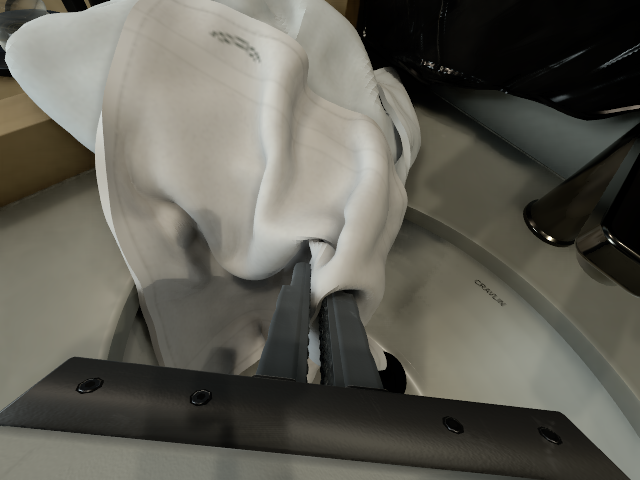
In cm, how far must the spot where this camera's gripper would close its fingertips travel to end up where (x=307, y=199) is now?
6.0

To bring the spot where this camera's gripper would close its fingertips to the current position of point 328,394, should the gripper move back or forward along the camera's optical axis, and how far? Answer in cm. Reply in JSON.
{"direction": "back", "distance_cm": 13.6}

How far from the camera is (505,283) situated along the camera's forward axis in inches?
10.42

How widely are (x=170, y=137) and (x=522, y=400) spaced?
397mm

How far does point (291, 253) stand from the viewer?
0.201 metres

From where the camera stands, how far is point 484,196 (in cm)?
28.5

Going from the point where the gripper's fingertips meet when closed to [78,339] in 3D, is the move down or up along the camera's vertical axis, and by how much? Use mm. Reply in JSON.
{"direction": "down", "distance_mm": 35}

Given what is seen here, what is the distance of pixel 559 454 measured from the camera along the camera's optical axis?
2.49 inches

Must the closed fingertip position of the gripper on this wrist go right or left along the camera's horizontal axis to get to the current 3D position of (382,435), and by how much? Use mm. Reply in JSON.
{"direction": "right", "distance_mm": 17}

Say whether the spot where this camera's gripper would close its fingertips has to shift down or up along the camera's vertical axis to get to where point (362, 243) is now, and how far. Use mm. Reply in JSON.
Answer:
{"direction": "up", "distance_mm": 27}

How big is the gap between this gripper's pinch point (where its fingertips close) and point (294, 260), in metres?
0.070

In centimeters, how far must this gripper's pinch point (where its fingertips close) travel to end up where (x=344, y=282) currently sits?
5.9

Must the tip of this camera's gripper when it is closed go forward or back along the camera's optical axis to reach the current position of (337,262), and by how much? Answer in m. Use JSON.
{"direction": "back", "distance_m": 0.056}

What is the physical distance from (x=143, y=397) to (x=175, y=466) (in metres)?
0.019

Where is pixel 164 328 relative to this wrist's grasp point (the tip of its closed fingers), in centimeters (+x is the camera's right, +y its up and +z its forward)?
(-12.6, -4.5, 3.2)

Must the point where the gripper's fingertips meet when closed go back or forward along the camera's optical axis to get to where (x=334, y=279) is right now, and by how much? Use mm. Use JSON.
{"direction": "back", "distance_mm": 58}

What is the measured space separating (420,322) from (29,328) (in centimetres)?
36.1

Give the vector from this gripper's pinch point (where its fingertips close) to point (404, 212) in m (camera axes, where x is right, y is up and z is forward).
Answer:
(0.079, 0.053, 0.046)

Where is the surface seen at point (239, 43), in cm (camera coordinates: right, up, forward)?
(-6.3, 15.4, 22.3)

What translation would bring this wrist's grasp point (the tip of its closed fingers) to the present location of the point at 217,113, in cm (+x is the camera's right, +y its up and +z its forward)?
(-7.3, 12.3, 0.7)
